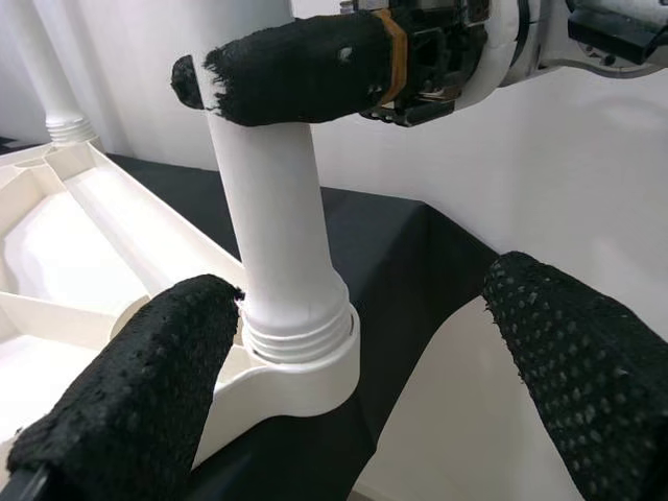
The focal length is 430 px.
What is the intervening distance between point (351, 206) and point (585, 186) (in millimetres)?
198

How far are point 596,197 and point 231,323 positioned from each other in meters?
0.319

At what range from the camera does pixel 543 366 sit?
0.259ft

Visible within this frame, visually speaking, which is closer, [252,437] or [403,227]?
[252,437]

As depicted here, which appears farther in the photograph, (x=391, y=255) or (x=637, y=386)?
(x=391, y=255)

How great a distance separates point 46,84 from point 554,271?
0.647 metres

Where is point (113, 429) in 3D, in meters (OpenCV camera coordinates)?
(-0.029, 0.024, 0.056)

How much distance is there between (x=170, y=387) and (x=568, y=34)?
8.28 inches

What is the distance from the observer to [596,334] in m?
0.068

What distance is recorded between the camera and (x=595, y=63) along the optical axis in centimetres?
19.2

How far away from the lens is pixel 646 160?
294 mm

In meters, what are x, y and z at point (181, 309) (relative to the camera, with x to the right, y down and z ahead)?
(-0.028, 0.011, 0.078)

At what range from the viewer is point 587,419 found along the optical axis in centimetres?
6.8

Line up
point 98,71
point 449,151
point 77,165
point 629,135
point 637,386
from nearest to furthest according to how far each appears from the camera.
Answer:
point 637,386 → point 629,135 → point 449,151 → point 77,165 → point 98,71

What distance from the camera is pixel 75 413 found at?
2.22 inches

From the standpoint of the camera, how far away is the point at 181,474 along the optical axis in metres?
0.071

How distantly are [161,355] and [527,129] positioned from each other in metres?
0.327

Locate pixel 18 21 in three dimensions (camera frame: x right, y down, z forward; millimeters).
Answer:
(-383, -272, 517)

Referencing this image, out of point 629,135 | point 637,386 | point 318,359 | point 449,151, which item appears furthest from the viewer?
point 449,151

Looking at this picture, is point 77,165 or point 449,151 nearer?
point 449,151

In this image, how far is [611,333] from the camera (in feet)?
0.221

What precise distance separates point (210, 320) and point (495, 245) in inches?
14.05

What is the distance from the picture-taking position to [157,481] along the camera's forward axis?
6.3 cm
